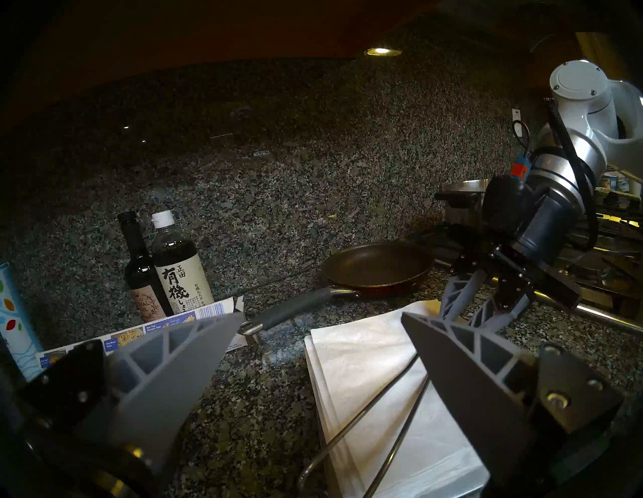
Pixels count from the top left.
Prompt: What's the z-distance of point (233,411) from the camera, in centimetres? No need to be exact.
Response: ~24 cm

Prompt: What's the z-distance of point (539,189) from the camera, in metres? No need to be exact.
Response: ~0.18 m

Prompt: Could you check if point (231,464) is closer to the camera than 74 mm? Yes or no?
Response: no

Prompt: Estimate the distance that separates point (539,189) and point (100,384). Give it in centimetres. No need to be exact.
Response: ~29 cm

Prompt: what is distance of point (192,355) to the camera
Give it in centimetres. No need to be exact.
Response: ~8 cm

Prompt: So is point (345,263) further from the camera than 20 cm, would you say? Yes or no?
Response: yes

